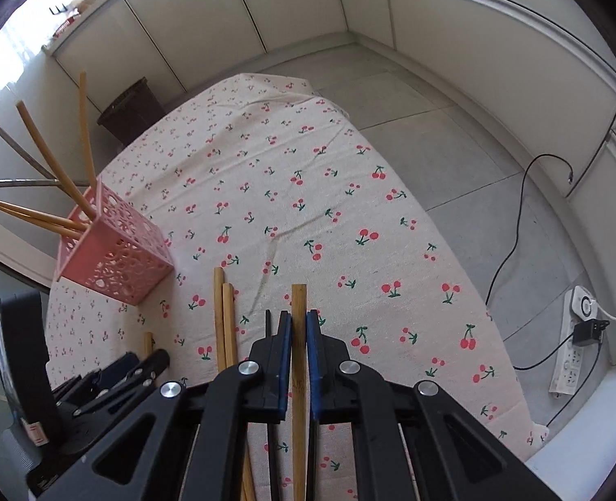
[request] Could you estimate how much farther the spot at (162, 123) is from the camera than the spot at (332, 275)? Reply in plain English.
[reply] Relative to the spot at (332, 275), the spot at (162, 123) is further back by 19.6 cm.
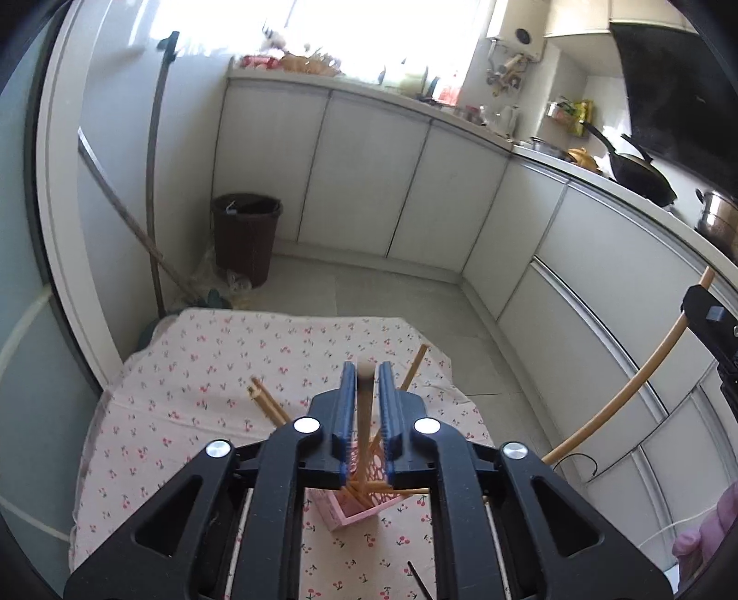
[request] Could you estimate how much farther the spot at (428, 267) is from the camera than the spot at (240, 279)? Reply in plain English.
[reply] Relative to the spot at (240, 279), the spot at (428, 267) is further back by 47.4 cm.
